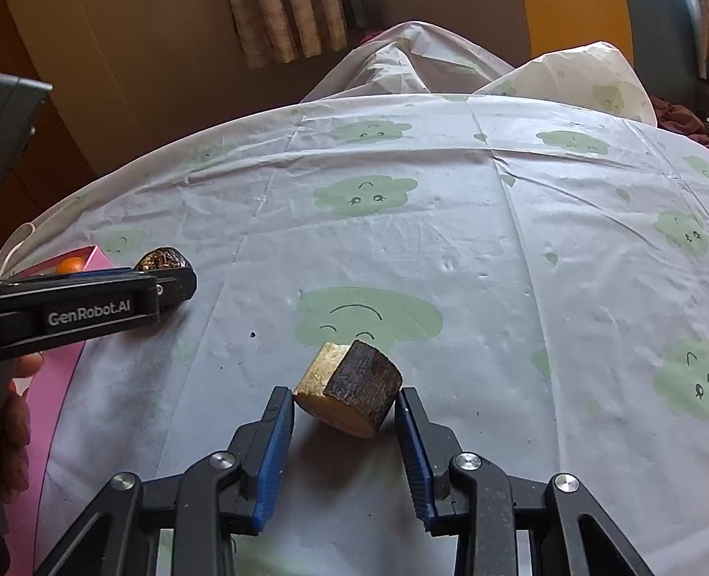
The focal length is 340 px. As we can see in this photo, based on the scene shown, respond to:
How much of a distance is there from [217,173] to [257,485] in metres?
0.279

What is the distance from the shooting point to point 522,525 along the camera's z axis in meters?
0.059

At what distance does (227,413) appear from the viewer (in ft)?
0.445

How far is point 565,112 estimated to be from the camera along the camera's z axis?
26.7 centimetres

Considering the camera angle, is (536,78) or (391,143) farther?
(536,78)

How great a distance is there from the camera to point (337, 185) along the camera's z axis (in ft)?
0.751

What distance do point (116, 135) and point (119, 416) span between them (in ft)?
5.167

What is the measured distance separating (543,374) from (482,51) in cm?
63.4

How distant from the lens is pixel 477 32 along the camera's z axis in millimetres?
639

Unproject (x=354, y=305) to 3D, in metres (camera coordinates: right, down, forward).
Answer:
(0.000, 0.008, 0.162)

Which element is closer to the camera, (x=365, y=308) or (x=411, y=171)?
(x=365, y=308)

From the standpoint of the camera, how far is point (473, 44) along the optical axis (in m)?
0.493

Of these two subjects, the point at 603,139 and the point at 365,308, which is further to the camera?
the point at 603,139

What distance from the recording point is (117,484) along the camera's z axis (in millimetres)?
55

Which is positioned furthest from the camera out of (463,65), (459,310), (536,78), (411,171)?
(463,65)

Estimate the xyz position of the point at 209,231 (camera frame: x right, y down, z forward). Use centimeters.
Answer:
(-10.4, -4.2, 22.6)

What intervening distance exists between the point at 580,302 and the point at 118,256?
1.072ft

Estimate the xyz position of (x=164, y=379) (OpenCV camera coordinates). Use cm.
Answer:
(-9.9, 4.7, 15.2)

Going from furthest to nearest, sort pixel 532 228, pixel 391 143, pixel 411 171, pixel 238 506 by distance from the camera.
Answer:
pixel 391 143
pixel 411 171
pixel 532 228
pixel 238 506

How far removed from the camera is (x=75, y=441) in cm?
13.1

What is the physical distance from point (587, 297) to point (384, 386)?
0.374 ft

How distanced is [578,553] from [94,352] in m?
0.255

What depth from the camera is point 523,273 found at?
0.156 metres
